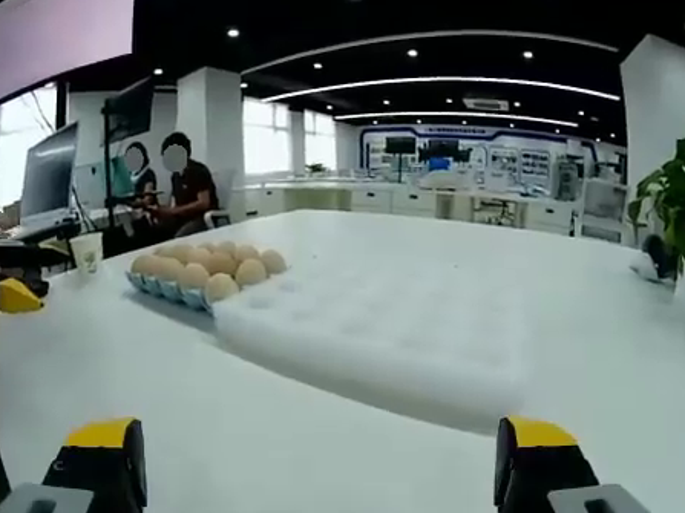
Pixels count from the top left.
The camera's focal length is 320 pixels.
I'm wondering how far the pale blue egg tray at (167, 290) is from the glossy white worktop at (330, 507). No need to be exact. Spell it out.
thirty-three centimetres
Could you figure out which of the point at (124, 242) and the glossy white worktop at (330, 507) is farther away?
the point at (124, 242)
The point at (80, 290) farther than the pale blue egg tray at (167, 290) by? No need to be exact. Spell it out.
six centimetres
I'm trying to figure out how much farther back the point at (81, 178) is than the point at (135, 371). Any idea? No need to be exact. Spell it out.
two hundred eighty-eight centimetres
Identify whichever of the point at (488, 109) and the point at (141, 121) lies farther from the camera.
the point at (488, 109)
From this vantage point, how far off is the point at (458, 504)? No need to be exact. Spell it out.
thirteen centimetres
